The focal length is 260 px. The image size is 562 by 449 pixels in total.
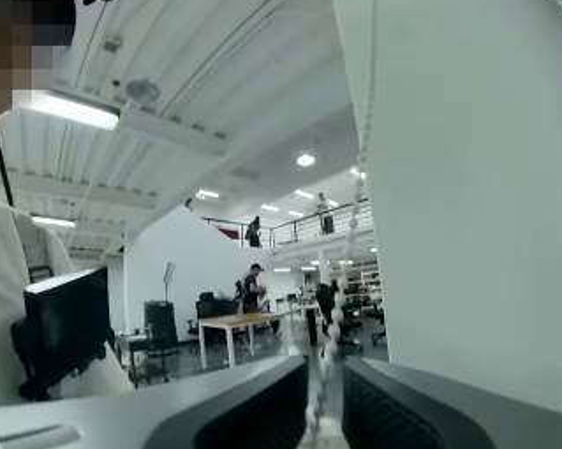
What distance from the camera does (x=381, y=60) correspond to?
8.43 inches

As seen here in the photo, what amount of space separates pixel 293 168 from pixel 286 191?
33.9 cm

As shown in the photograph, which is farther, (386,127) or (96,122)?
(96,122)

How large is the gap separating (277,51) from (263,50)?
8.7 centimetres

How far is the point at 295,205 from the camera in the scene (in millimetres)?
4198

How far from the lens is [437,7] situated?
0.174 meters

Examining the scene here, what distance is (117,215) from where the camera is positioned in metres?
3.872

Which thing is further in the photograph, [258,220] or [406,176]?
[258,220]

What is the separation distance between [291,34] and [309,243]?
11.006ft

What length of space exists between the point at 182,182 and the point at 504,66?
3.116 metres

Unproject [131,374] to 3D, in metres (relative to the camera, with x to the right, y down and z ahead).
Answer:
(-2.078, 1.957, 3.153)

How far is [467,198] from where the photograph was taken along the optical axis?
157 mm

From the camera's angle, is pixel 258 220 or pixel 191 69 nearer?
pixel 191 69

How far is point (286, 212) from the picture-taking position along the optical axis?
13.985 ft

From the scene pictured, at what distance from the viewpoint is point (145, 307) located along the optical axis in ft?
12.553

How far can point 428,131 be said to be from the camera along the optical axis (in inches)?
7.04

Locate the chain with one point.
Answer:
[312,419]

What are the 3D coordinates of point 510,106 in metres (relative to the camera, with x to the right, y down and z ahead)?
(0.156, -0.086, 0.136)
